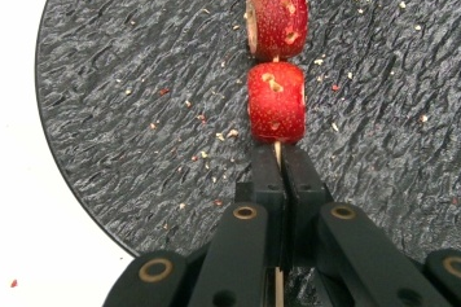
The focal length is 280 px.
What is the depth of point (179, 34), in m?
0.129
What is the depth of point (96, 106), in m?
0.114
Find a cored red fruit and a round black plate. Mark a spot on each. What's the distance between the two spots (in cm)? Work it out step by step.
Cored red fruit: at (276, 78), depth ≈ 8.8 cm
Round black plate: at (144, 60), depth ≈ 12.4 cm
Offset in the image plane ≈ 5.8 cm
Depth offset = 12.4 - 8.8 = 3.6 cm
Total distance = sqrt(offset in the image plane^2 + depth offset^2) = sqrt(5.8^2 + 3.6^2) = 6.8 cm
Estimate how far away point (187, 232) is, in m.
0.104
